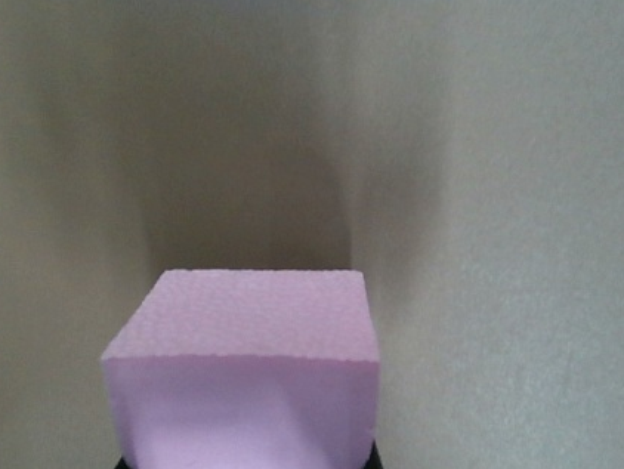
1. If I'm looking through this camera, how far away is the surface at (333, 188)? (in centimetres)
Roughly 18.6 cm from the viewpoint.
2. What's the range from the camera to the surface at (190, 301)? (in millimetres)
146 mm or so.
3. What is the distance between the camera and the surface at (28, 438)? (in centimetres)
Looks like 22.7 cm.
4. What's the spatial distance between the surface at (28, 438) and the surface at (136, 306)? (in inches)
It's about 3.2 in.
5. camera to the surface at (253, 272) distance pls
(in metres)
Somewhere near 0.166 m.
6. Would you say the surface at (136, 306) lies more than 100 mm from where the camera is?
yes
